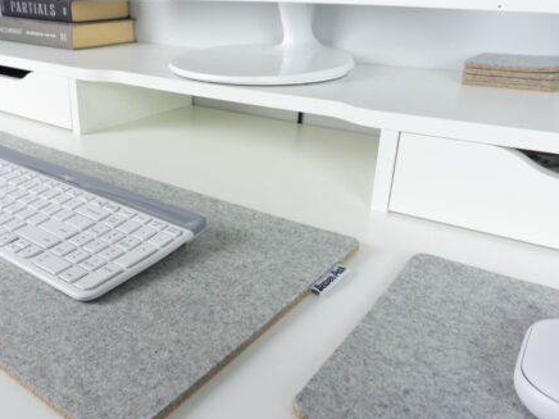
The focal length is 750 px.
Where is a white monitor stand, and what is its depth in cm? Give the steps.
Location: (269, 58)
Endpoints: (171, 69), (348, 53)
Size in the image = √((348 − 171)² + (69 − 53)²) = 178 px
Real size ≈ 25.4 cm
Distance from the camera = focal length × real size / size in the image = 750 × 25.4 / 178 = 107.0 cm
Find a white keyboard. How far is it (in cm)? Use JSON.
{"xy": [46, 218], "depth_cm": 82.0}
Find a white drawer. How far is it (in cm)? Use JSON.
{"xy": [12, 90], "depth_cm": 129.1}
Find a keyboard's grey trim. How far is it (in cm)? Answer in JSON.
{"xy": [100, 187], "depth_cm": 88.7}
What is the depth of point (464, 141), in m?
0.816
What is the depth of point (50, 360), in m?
0.651
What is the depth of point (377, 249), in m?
0.819
